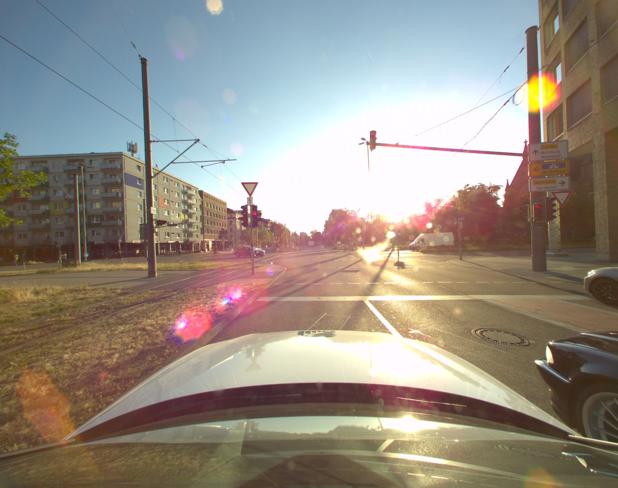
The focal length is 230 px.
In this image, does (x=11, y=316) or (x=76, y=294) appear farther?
(x=76, y=294)

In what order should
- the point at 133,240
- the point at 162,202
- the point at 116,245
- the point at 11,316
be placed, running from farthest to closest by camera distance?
the point at 162,202 > the point at 133,240 > the point at 116,245 > the point at 11,316

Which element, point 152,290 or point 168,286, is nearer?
point 152,290

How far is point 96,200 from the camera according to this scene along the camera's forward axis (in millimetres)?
46240

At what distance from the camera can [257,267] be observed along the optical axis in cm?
1562

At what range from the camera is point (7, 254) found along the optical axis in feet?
158

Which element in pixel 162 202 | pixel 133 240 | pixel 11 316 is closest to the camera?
pixel 11 316

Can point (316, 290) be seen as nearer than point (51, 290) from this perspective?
Yes

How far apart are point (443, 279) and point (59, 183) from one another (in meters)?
68.6

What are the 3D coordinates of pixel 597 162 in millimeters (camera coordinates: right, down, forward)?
(15703, -4349, 12765)

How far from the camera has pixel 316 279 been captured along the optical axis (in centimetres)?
995

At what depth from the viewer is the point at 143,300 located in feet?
23.1

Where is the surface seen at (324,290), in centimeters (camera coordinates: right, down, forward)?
(36, 154, 749)

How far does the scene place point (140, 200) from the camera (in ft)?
166

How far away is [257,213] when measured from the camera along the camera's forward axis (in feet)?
37.6

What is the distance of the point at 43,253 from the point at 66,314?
65404 mm

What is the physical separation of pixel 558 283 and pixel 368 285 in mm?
6938

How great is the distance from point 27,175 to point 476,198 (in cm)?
5324

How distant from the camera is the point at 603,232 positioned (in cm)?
1256

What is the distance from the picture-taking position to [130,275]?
1279 cm

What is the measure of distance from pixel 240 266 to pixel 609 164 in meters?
22.5

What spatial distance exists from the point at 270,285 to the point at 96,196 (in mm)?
57212

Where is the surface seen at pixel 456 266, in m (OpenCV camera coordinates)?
(9.03, 1.50, 14.58)
